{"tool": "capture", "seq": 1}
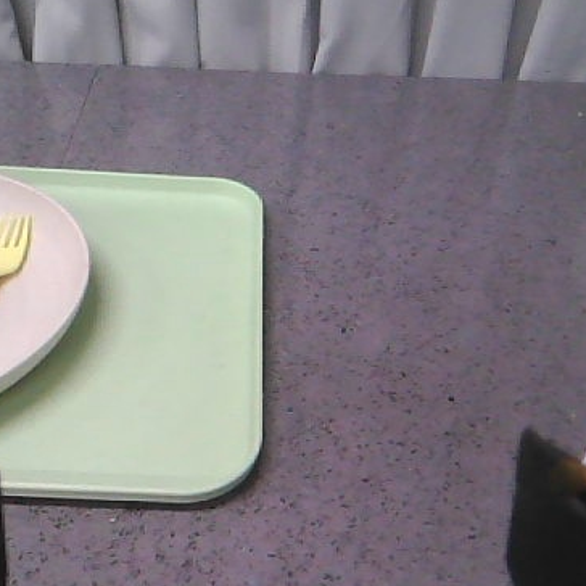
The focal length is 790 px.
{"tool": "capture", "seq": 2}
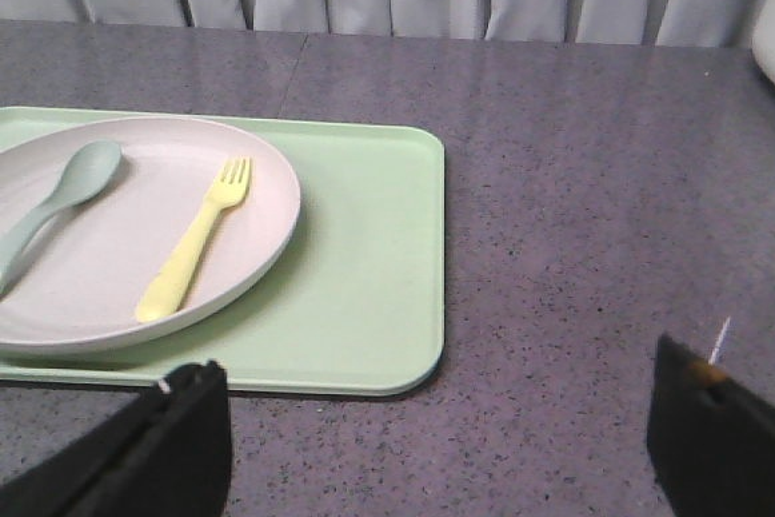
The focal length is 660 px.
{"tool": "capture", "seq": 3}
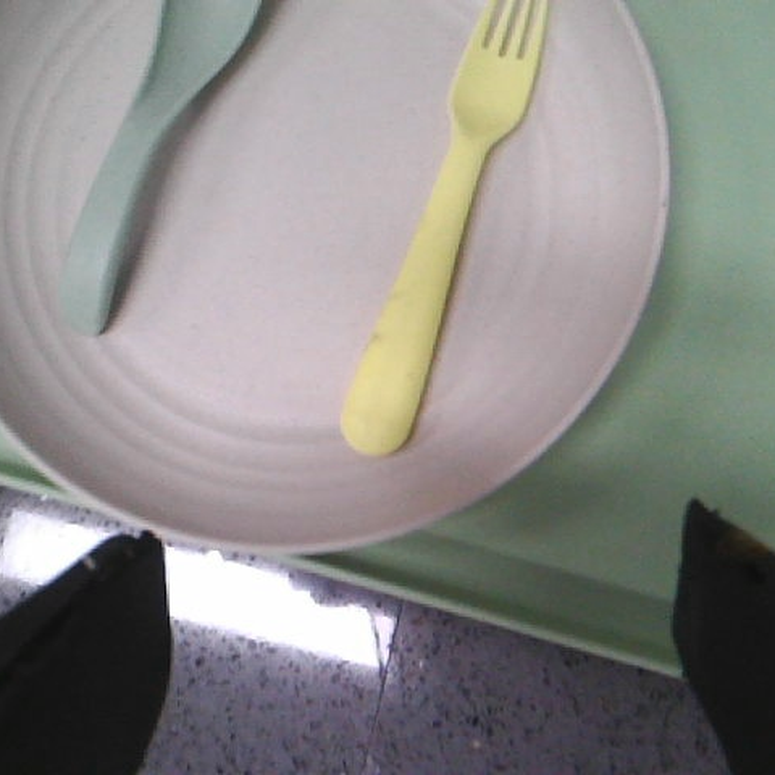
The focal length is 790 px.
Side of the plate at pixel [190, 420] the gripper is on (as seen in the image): right
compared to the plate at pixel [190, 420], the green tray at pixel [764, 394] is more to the right in this shot.
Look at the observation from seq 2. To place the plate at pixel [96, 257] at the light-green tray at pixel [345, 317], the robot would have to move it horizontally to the right in the image.
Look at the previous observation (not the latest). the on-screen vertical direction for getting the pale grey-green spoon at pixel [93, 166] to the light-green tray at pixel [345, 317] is down
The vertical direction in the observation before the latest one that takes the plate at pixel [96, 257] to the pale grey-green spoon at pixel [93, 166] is up.
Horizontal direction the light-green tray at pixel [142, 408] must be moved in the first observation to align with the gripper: right.
